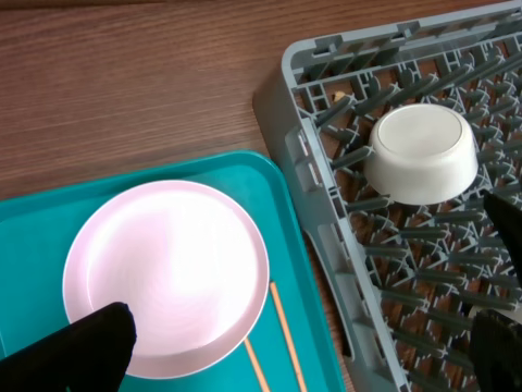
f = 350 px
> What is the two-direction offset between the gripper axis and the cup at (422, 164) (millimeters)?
right by 117, down by 52
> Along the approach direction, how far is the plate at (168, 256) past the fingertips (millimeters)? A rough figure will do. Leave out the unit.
219
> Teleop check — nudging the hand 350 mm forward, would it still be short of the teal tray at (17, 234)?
no
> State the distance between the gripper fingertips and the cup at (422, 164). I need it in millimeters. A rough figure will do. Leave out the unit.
285
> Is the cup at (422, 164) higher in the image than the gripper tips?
yes
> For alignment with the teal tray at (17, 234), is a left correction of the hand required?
yes
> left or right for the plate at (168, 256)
left
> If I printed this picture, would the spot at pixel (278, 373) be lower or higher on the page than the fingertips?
lower
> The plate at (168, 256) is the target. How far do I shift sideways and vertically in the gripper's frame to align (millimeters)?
left by 135, down by 136
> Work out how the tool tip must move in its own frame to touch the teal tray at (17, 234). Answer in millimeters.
left by 259, down by 98, forward by 198
